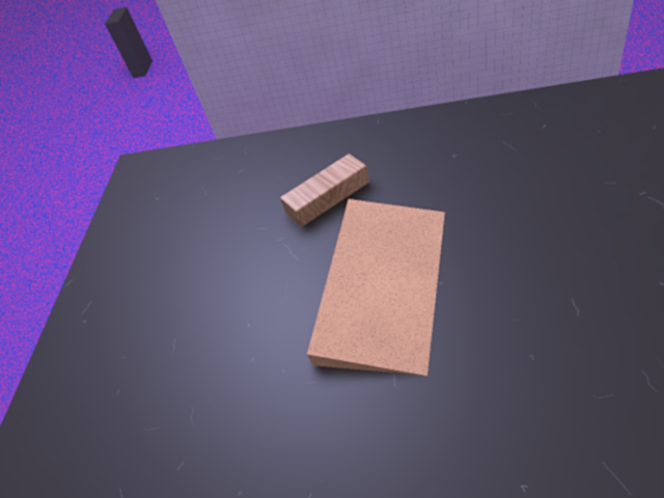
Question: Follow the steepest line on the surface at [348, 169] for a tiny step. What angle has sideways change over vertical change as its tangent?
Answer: ~89°.

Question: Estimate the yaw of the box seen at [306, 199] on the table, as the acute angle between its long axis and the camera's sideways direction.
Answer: ~36°.

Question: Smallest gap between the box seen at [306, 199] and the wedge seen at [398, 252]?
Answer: ~1.7 centimeters.

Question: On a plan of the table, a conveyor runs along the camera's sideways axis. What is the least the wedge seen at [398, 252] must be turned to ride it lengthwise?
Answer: ~78°.

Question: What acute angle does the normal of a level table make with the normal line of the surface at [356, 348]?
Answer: ~11°.

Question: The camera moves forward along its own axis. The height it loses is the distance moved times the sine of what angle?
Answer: ~47°.

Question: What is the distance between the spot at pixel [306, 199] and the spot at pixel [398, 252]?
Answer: ~9.4 centimeters.

